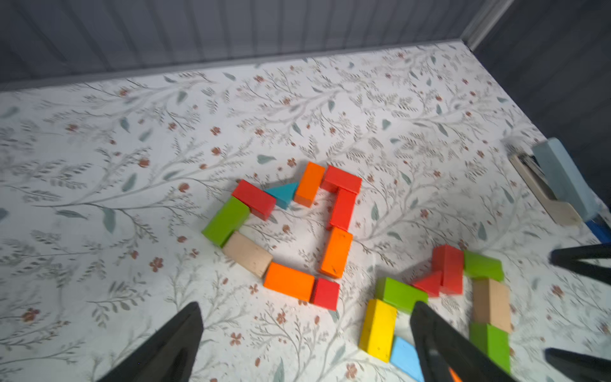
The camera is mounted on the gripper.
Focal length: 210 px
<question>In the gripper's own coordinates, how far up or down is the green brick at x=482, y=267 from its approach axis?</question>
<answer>5.8 inches down.</answer>
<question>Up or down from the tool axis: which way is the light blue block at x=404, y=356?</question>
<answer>Down.</answer>
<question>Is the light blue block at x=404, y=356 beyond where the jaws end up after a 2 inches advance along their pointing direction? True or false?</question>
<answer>True.</answer>
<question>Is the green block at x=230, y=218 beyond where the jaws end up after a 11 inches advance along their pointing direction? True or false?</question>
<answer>False.</answer>
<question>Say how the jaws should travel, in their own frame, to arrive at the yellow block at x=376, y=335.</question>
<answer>3.4 inches right, 6.9 inches down, 3.7 inches forward.</answer>
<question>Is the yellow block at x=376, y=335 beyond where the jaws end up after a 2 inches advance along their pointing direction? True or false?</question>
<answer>True.</answer>
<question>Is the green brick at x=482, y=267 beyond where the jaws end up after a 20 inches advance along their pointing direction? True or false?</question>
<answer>False.</answer>
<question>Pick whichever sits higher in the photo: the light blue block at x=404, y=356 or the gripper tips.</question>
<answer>The gripper tips.</answer>
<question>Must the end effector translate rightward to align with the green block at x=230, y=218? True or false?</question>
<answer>False.</answer>
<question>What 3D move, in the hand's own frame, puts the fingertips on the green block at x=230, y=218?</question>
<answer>3.9 inches left, 2.8 inches down, 7.0 inches forward.</answer>
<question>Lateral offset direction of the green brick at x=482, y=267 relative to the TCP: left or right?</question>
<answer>Right.</answer>
